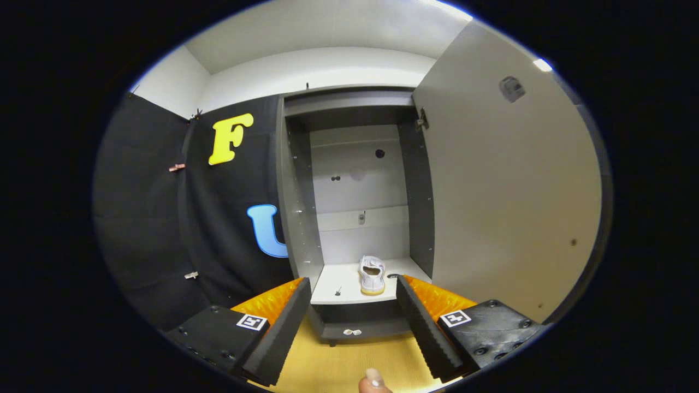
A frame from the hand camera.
Give a pixel on any cabinet shelf, and its distance along the optical axis in cm. -> x=338, y=281, 50 centimeters
Next: the spot at x=330, y=96 or the spot at x=304, y=148, which is closer to the camera? Tell me briefly. -> Closer: the spot at x=330, y=96
